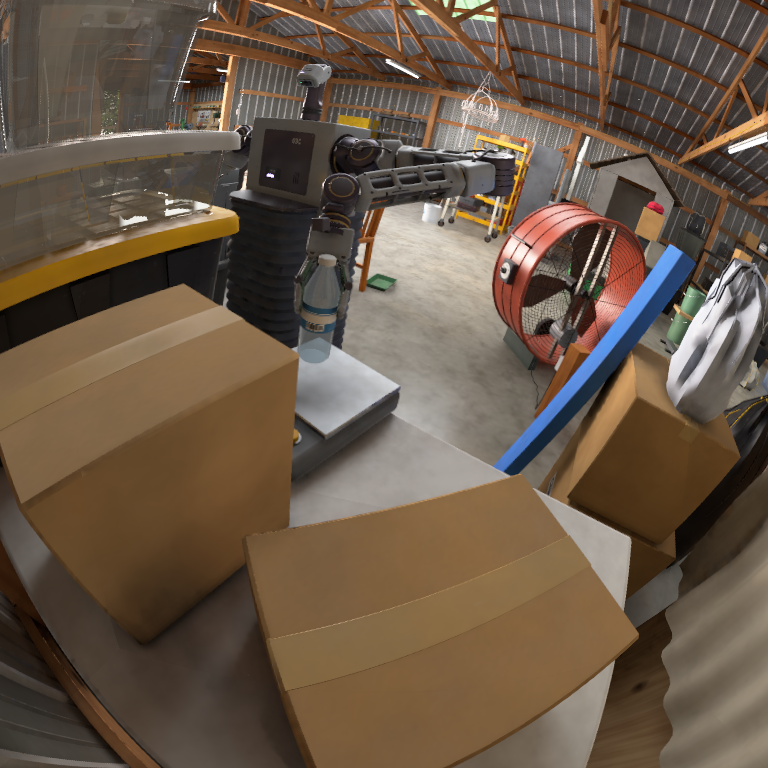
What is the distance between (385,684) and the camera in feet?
0.740

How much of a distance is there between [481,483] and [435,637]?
0.444m

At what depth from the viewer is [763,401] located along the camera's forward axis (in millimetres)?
986

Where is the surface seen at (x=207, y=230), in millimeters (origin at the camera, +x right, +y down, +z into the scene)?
(-315, -274, 614)

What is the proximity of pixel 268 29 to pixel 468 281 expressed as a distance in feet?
25.160

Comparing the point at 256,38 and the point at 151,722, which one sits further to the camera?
the point at 256,38

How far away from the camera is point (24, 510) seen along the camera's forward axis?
167 mm

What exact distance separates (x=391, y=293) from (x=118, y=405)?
2.995m

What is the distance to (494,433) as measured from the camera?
6.359ft

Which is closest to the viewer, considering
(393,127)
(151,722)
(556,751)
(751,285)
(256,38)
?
(151,722)

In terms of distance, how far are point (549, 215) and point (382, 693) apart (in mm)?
2567

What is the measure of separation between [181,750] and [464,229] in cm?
686.1

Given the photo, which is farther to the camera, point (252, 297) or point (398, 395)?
point (252, 297)

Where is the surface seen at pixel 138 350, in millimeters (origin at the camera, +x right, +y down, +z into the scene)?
(-230, -31, 317)

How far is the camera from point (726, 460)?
2.209 feet

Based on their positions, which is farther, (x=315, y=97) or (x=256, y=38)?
(x=256, y=38)

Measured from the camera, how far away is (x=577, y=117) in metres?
5.967

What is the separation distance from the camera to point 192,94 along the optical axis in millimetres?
10163

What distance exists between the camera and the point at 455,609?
28.6 centimetres

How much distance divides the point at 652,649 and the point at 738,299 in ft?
3.423

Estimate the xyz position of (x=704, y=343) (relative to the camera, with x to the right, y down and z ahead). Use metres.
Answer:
(0.738, -0.093, 0.686)

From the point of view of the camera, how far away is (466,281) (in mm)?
3828

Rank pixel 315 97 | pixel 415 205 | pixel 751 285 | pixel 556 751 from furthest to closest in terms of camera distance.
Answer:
pixel 415 205 → pixel 315 97 → pixel 751 285 → pixel 556 751
